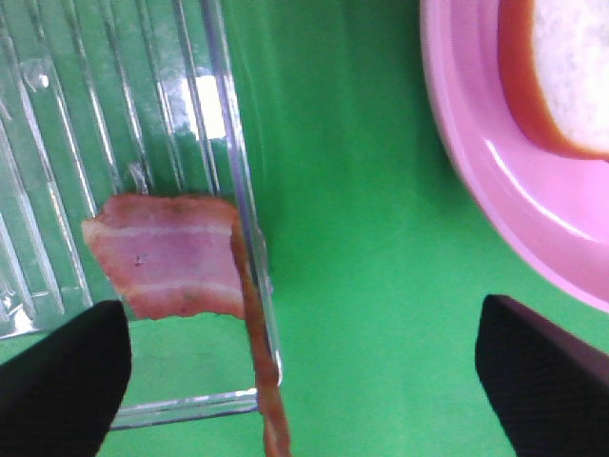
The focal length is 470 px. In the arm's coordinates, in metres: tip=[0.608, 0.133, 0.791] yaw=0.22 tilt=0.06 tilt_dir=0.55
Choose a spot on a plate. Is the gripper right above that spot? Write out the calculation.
Plate: pixel (544, 200)
Spot straight below the gripper: (291, 238)
Error right in the picture ≈ 0.087 m
Error up in the picture ≈ 0.019 m
Picture right, in the arm's axes = (cos(yaw), sin(yaw)) = (cos(0.22), sin(0.22)) = (0.976, 0.218)
Picture up, in the arm's axes = (-sin(yaw), cos(yaw)) = (-0.218, 0.976)
Move = error right * picture right + error up * picture up = 0.087 * (0.976, 0.218) + 0.019 * (-0.218, 0.976) = (0.081, 0.038) m
Goal = tip + move = (0.608, 0.133) + (0.081, 0.038) = (0.689, 0.171) m
Length of the move = sqrt(0.081^2 + 0.038^2) = 0.089 m
Lined up (within 0.02 m)? 0.089 >= 0.02, so no
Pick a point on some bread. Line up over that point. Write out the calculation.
Bread: pixel (553, 43)
Spot straight below the gripper: (291, 238)
Error right in the picture ≈ 0.073 m
Error up in the picture ≈ 0.071 m
Picture right, in the arm's axes = (cos(yaw), sin(yaw)) = (cos(0.22), sin(0.22)) = (0.976, 0.218)
Picture up, in the arm's axes = (-sin(yaw), cos(yaw)) = (-0.218, 0.976)
Move = error right * picture right + error up * picture up = 0.073 * (0.976, 0.218) + 0.071 * (-0.218, 0.976) = (0.056, 0.085) m
Goal = tip + move = (0.608, 0.133) + (0.056, 0.085) = (0.664, 0.218) m
Length of the move = sqrt(0.056^2 + 0.085^2) = 0.102 m
Lined up already (within 0.02 m)? 0.102 >= 0.02, so no
